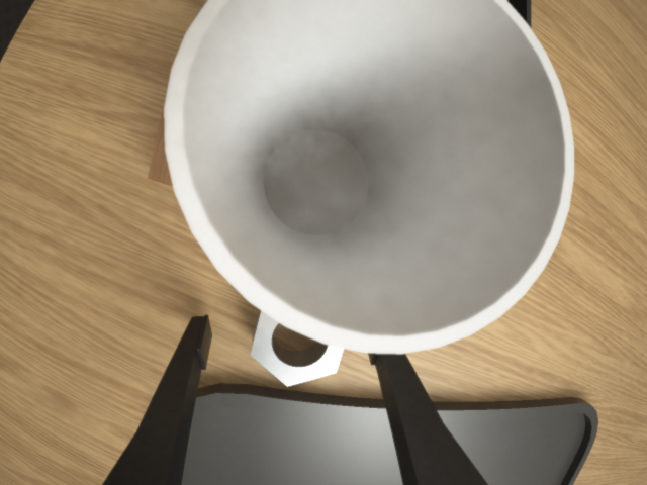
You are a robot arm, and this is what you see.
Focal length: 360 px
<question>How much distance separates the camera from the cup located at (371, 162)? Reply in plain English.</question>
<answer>Judging by eye, the cup located at (371, 162) is 15.8 centimetres from the camera.</answer>
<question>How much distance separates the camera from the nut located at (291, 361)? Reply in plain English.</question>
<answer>Judging by eye, the nut located at (291, 361) is 15.6 centimetres from the camera.</answer>
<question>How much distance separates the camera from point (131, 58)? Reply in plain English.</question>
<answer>Judging by eye, point (131, 58) is 14.8 centimetres from the camera.</answer>
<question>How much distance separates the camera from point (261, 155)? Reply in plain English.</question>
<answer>Judging by eye, point (261, 155) is 13.8 centimetres from the camera.</answer>
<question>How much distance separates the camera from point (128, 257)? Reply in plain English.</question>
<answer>Judging by eye, point (128, 257) is 15.5 centimetres from the camera.</answer>
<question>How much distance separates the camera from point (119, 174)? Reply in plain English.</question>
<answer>Judging by eye, point (119, 174) is 15.1 centimetres from the camera.</answer>
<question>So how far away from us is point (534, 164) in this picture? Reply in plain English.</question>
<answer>Judging by eye, point (534, 164) is 7.0 centimetres from the camera.</answer>
